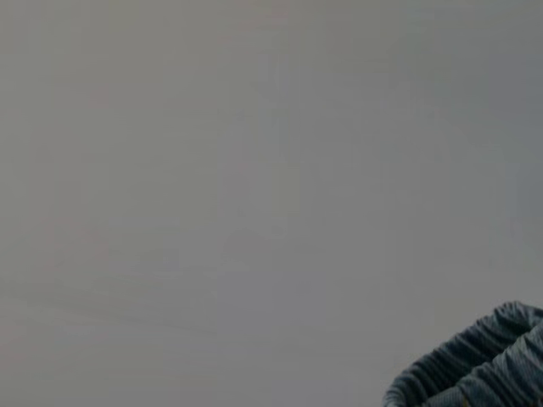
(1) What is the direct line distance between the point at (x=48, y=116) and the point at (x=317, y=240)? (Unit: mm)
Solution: ~217 mm
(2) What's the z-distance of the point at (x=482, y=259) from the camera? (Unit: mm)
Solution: ~409 mm
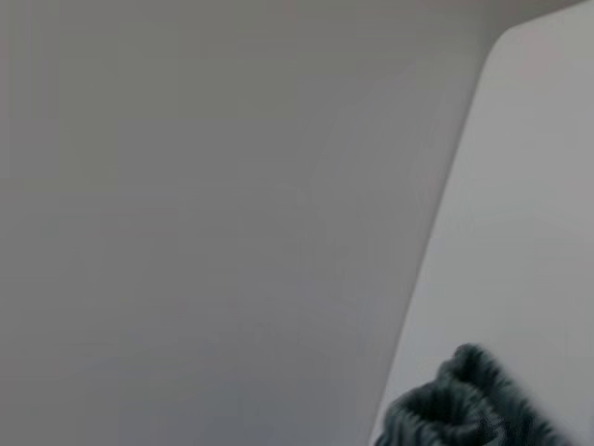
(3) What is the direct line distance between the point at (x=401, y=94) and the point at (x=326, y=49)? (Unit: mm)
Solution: ~69 mm
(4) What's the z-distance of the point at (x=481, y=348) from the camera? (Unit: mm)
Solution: ~350 mm
